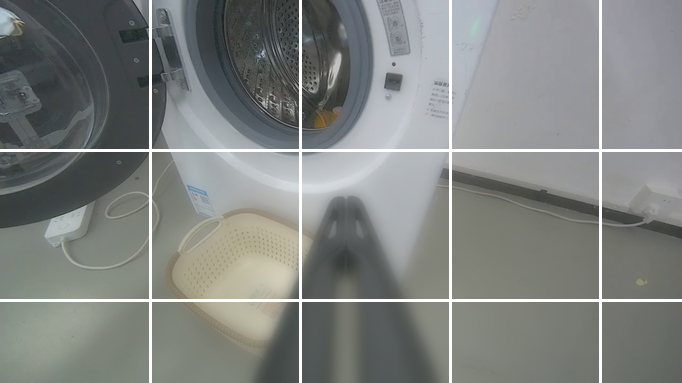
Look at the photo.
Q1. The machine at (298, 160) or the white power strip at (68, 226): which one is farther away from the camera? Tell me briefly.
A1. That's the white power strip.

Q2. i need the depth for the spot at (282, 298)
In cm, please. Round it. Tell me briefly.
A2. Maybe 60 cm.

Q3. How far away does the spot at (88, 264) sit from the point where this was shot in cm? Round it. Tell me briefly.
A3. The spot at (88, 264) sits about 65 cm away.

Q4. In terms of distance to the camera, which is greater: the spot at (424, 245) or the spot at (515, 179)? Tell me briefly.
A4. The farther one is the spot at (515, 179).

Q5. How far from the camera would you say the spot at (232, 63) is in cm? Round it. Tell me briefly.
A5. It's 54 cm away.

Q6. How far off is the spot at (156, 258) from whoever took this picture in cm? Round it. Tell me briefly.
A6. 68 cm, roughly.

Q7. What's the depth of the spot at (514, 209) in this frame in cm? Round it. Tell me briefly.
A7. About 87 cm.

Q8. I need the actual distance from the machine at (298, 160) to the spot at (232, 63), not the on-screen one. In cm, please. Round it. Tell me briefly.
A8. approx 25 cm

